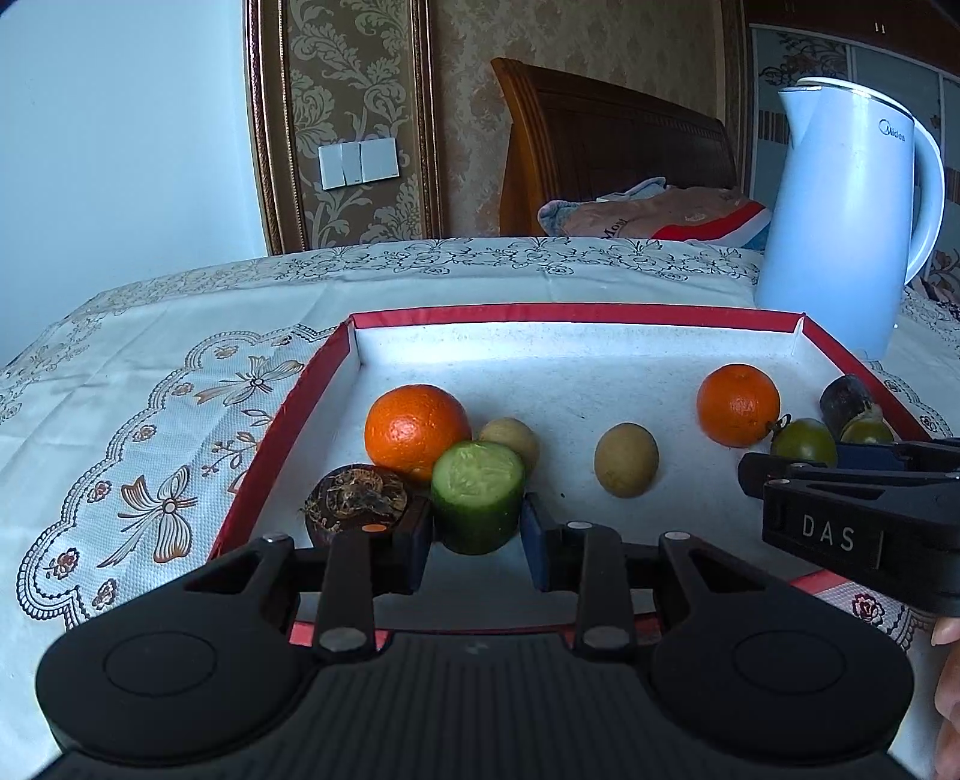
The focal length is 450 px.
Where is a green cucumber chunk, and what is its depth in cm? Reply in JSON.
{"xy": [478, 477], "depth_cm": 14.6}
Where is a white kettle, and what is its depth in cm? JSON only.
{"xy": [841, 255], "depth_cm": 25.6}
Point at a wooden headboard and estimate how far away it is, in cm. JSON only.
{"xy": [585, 139], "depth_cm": 111.7}
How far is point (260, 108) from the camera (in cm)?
60.4
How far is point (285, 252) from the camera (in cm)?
76.9
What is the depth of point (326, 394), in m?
0.225
